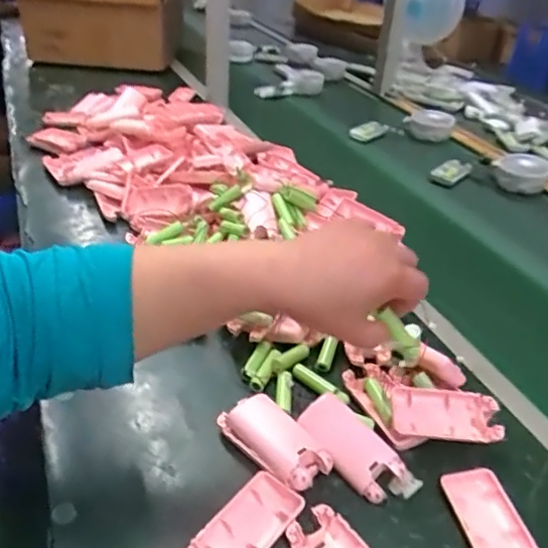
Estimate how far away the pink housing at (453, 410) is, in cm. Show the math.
Endpoints: (392, 415), (504, 426)
Actual size ≈ 9.9 cm
Size in pixels = sqrt((504 - 392)^2 + (426 - 415)^2) = 113 px
Focal length ≈ 560 px
Depth = focal length * actual size / size in pixels = 560 * 9.9 / 113 = 49.1 cm
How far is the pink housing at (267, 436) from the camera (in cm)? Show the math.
Endpoints: (224, 412), (309, 488)
Actual size ≈ 9.6 cm
Size in pixels = sqrt((309 - 224)^2 + (488 - 412)^2) = 114 px
Depth = focal length * actual size / size in pixels = 560 * 9.6 / 114 = 47.2 cm
